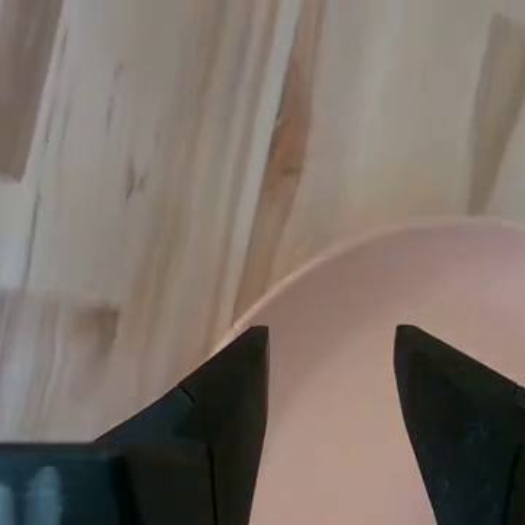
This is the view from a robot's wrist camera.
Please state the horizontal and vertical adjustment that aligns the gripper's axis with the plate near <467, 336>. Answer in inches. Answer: It's 3.0 inches to the right and 2.3 inches down.
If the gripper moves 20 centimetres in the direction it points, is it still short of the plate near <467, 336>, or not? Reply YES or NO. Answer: NO
